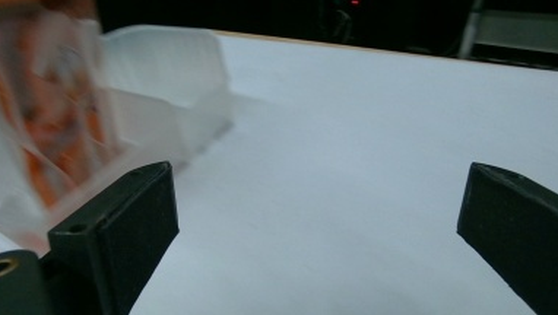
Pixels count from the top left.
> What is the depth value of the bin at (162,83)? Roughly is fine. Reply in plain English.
As far as I can tell, the bin at (162,83) is 39 cm from the camera.
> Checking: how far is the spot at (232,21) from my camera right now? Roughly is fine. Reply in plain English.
From the lens, the spot at (232,21) is about 149 cm away.
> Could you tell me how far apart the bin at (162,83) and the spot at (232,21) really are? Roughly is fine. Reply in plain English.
Going straight from the bin at (162,83) to the spot at (232,21) covers 123 cm.
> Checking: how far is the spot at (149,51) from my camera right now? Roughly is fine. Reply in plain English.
The camera is separated from the spot at (149,51) by 37 cm.
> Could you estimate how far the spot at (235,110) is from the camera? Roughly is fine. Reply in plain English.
The distance from the camera to the spot at (235,110) comes out to 37 cm.
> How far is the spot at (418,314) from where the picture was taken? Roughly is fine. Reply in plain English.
From the viewpoint of this photo, the spot at (418,314) is 17 cm away.
